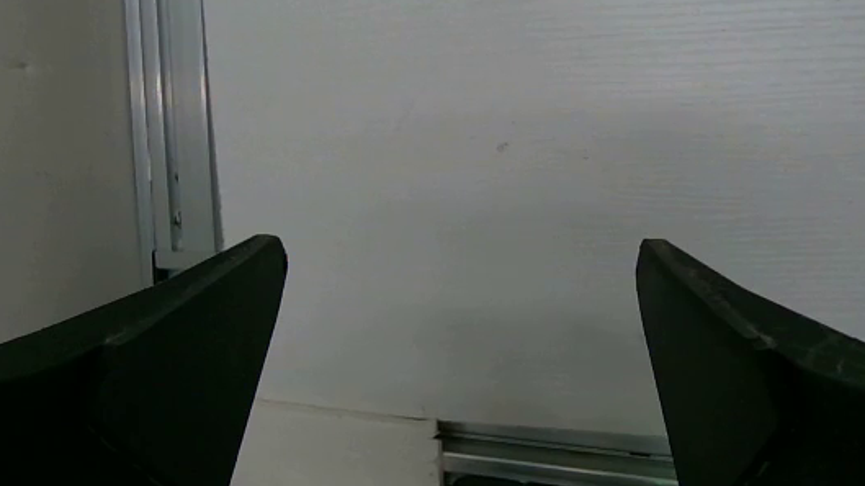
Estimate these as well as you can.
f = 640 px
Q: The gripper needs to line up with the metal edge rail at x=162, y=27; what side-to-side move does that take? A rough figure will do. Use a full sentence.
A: The lateral shift required before the jaws line up with the metal edge rail at x=162, y=27 is 7 inches to the left.
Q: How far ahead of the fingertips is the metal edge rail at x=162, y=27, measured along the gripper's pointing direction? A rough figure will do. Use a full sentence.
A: To be level with the metal edge rail at x=162, y=27, the gripper must still advance 8 inches.
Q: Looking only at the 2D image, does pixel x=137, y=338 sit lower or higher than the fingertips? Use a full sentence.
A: In the 2D image, pixel x=137, y=338 appears lower than the fingertips.
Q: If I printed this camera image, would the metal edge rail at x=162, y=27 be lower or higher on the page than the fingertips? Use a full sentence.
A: The metal edge rail at x=162, y=27 is higher in the camera image.
